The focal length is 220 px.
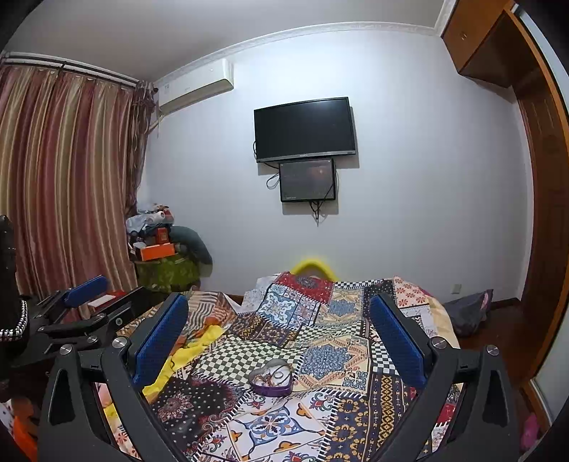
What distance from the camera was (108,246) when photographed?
4.765 ft

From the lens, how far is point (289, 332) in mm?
675

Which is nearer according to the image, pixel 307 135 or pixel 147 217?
pixel 307 135

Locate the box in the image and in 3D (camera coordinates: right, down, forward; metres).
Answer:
[270,378], at (-0.027, 0.325, 0.412)

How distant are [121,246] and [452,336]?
223.6 centimetres

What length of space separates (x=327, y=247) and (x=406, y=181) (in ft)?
2.513

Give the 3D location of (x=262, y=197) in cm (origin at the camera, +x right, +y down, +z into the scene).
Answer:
(-16.8, -25.9, 169.5)

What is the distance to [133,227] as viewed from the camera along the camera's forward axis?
5.454ft

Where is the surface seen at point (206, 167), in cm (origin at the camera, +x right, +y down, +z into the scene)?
(-67.5, -55.5, 179.8)

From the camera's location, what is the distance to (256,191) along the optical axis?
1.703 meters

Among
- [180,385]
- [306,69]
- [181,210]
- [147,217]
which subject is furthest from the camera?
[181,210]

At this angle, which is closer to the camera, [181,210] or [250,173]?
[250,173]

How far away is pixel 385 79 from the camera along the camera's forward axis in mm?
1275

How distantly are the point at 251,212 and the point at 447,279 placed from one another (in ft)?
5.497

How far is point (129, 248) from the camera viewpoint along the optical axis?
158.9 cm

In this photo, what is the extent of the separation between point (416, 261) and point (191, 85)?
2416mm

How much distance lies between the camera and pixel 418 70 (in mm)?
1169

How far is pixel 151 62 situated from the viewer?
143.3 centimetres
